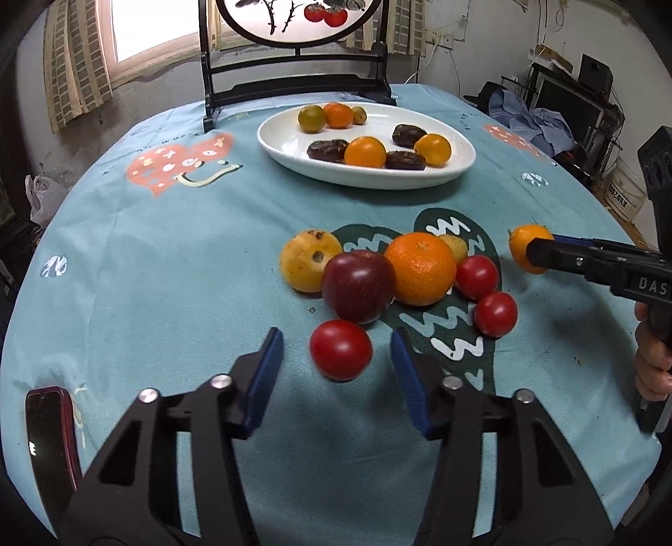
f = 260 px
[INFO] the point at column 188, row 341 depth (from camera): 5.1 inches
[INFO] lens-to-tomato at column 341, row 349 distance: 4.4 inches
[INFO] the point at column 479, row 248 camera depth: 7.6 inches
[INFO] the point at column 347, row 194 to the point at column 228, row 326 depth separation: 3.3 inches
[INFO] depth of the point at column 275, row 263: 6.7 inches
